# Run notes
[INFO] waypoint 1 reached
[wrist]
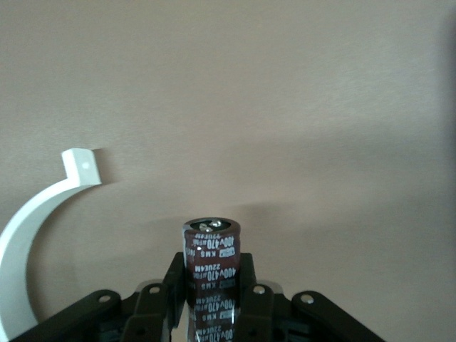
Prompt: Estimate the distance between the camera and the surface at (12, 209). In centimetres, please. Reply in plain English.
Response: 20.1cm or so.

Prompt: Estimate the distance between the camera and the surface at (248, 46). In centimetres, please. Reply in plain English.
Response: Roughly 19.1cm.

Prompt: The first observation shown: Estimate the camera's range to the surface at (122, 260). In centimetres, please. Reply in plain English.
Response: Somewhere near 20.2cm.

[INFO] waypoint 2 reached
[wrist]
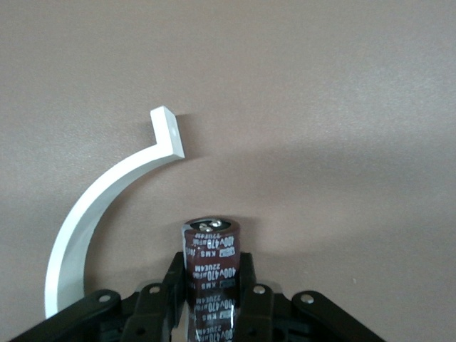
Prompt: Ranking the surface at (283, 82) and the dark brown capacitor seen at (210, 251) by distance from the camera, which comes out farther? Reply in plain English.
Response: The surface at (283, 82) is further away.

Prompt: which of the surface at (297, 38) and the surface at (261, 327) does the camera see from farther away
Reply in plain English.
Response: Looks like the surface at (297, 38).

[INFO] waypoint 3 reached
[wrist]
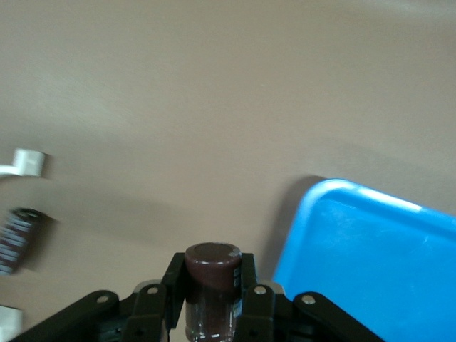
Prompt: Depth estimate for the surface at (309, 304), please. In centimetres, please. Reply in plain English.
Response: It's 10.6cm away.

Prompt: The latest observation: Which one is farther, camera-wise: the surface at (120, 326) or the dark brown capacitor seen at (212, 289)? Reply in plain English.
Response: The dark brown capacitor seen at (212, 289) is more distant.

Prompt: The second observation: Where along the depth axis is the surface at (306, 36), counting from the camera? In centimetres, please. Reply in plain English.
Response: It's 15.7cm away.

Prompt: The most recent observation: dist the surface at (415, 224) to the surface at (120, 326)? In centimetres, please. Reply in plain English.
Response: I get 30.8cm.

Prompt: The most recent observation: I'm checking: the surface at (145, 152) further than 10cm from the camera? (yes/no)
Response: Yes

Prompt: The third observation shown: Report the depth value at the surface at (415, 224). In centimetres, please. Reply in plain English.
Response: Estimated at 29.6cm.

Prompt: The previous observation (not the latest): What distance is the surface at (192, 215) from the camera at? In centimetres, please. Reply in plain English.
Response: Its depth is about 16.1cm.

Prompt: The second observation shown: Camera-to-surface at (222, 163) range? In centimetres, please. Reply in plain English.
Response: 16.0cm or so.

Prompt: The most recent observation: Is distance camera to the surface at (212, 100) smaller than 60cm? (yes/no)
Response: Yes

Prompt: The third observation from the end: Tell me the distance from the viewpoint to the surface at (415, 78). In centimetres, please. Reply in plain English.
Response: Around 19.2cm.

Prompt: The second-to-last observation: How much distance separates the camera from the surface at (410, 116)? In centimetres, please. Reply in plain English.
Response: About 15.8cm from the camera.

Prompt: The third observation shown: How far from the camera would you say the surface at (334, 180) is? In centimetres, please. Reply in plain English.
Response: About 27.2cm from the camera.

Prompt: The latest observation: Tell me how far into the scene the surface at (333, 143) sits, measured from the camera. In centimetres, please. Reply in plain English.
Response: Looks like 30.2cm.

